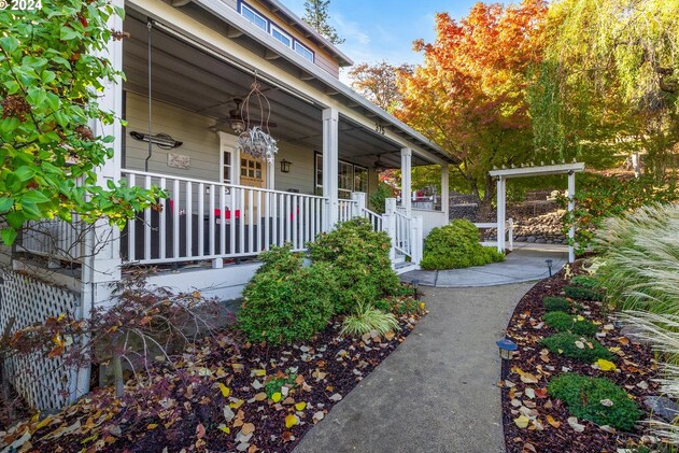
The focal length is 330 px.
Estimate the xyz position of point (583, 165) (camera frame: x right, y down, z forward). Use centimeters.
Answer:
(550, -138, 740)

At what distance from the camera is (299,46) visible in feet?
31.5

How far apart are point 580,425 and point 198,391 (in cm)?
289

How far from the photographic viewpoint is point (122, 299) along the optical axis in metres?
2.85

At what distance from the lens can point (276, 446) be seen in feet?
7.35

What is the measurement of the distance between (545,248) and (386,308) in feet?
29.2

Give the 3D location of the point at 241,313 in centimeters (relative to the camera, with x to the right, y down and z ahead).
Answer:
(-104, 93, 347)

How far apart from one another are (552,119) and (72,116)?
7.63 meters

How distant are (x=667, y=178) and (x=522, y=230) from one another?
23.3 ft

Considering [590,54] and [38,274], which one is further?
[590,54]

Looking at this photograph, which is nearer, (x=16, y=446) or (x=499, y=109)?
(x=16, y=446)

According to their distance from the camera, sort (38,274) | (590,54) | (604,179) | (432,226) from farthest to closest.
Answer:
(432,226) → (604,179) → (590,54) → (38,274)

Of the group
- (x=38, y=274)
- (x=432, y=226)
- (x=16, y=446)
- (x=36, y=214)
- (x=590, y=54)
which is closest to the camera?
(x=36, y=214)

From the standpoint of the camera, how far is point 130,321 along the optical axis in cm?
258

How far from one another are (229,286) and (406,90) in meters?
7.85

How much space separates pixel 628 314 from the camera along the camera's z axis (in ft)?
11.6

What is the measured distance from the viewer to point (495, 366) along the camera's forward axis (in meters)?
3.17

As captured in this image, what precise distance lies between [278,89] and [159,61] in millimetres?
1682

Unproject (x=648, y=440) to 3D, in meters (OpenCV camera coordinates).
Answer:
(1.99, 1.38, 2.13)

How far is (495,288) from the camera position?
5443mm

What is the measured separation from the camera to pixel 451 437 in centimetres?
228

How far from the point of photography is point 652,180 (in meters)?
6.64

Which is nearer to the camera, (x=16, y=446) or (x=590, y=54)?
(x=16, y=446)
